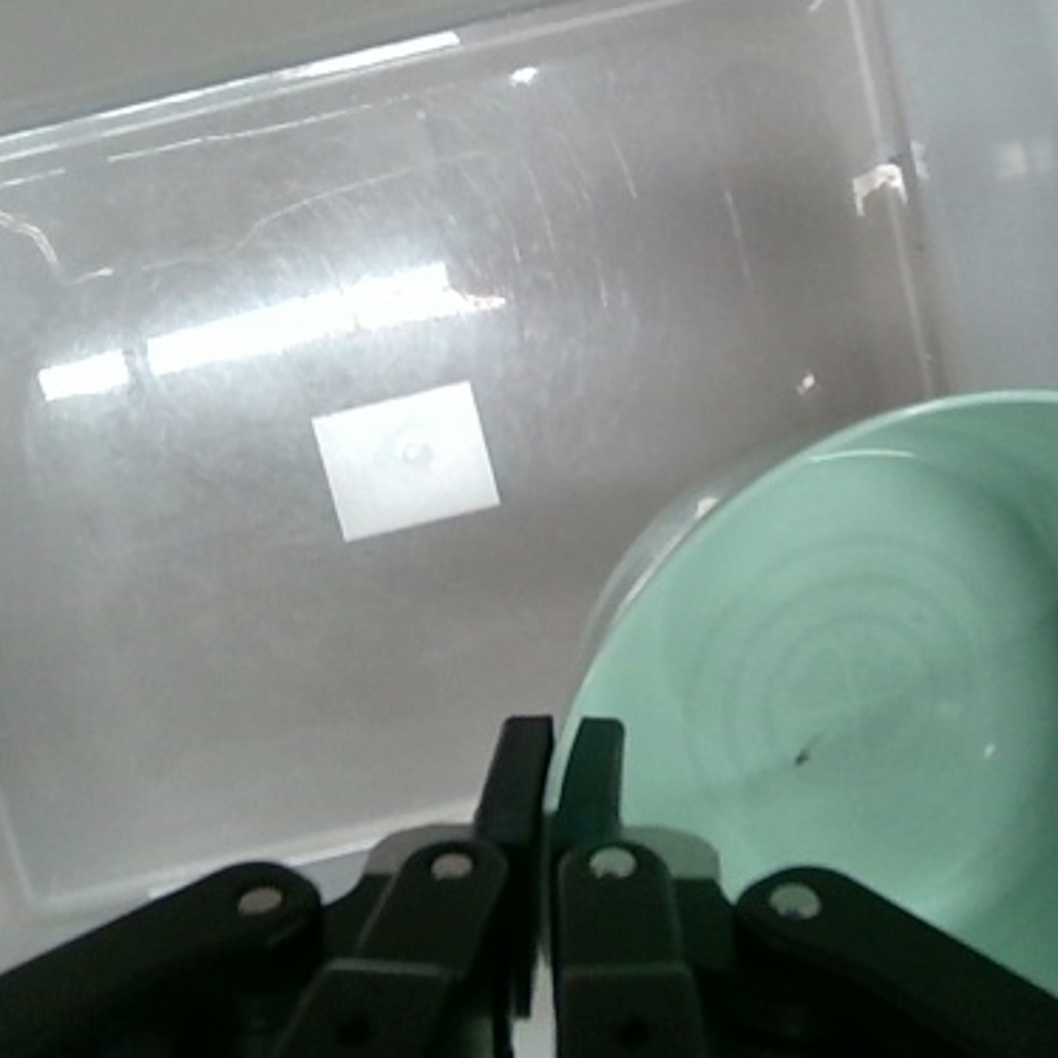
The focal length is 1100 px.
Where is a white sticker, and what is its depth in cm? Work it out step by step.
Location: (407, 460)
Edges: (329, 481), (484, 442)
Size in the image = √((484 - 329)² + (481 - 442)²) = 160 px
True size ≈ 4.4 cm
Distance from the camera = focal length × true size / size in the image = 1100 × 4.4 / 160 = 30.2 cm
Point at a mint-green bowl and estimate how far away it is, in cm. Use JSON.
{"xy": [1005, 659], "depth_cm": 19.2}
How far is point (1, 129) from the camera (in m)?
0.289
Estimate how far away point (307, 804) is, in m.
0.318
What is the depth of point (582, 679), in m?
0.156
